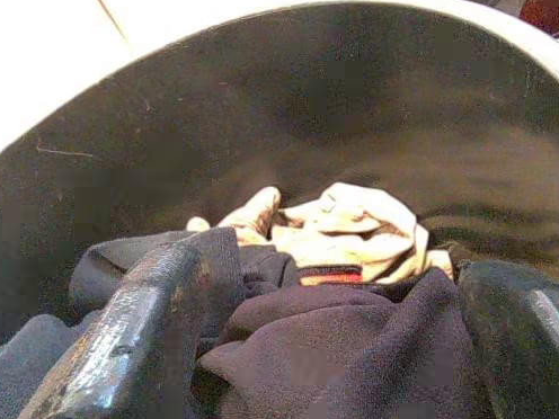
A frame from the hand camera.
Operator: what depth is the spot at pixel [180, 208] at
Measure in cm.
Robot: 31.3 centimetres, roughly.
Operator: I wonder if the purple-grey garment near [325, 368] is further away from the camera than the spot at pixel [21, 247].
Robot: No
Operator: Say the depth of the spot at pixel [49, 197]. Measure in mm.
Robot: Maybe 265 millimetres.
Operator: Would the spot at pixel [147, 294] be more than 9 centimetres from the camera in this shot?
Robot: No
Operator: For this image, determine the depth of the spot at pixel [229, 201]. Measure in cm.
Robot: Close to 32.4 centimetres.
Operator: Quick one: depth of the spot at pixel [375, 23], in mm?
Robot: Depth: 208 millimetres.
